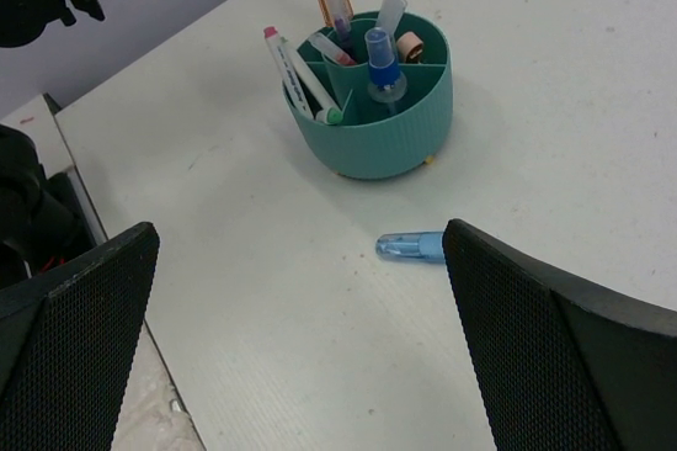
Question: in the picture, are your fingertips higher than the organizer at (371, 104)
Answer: no

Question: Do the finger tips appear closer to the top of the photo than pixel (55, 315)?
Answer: yes

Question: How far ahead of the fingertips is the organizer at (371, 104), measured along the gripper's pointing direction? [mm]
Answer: 224

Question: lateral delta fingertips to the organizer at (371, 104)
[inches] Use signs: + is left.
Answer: -2.3

